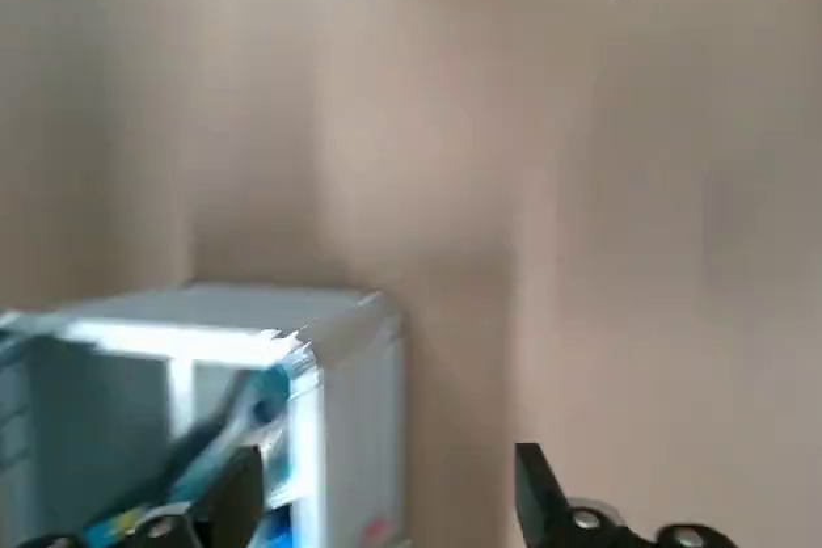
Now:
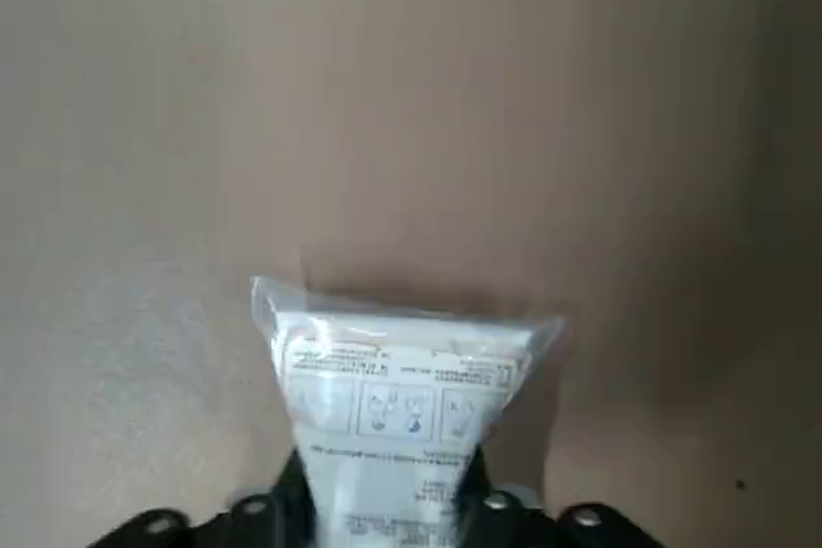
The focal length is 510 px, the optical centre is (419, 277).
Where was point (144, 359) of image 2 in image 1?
[777, 148]
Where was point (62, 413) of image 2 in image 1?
[709, 189]
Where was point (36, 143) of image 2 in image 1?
[716, 9]
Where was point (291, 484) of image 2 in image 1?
on the gripper
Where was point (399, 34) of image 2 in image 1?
out of view
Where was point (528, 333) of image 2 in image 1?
out of view
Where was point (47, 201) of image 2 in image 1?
[718, 46]
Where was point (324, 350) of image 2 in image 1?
out of view
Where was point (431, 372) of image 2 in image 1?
out of view
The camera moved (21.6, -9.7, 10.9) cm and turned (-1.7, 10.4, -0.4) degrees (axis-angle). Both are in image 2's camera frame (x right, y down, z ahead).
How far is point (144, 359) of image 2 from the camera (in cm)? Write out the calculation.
Same point in image 1: (777, 148)
Lens distortion: small
Without the rotation = (777, 148) rotated by (1.7, -10.4, 0.4) degrees = (656, 148)
Shift in x = 656 − 144 = 512 px
Pixels from centre = 656 − 419 = 237 px
Depth = (focal length × move right − pixels from centre × move ahead) / shift = (510 × 21.6 − 237 × 10.9) / 512 = (11016 − 2583.3) / 512 = 8432.7 / 512 = 16.5 cm
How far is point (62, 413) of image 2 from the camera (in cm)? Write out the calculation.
Same point in image 1: (709, 189)
Lens distortion: small
Without the rotation = (709, 189) rotated by (1.7, -10.4, 0.4) degrees = (599, 183)
Shift in x = 599 − 62 = 537 px
Pixels from centre = 599 − 419 = 180 px
Depth = (focal length × move right − pixels from centre × move ahead) / shift = (510 × 21.6 − 180 × 10.9) / 537 = (11016 − 1962) / 537 = 9054 / 537 = 16.9 cm
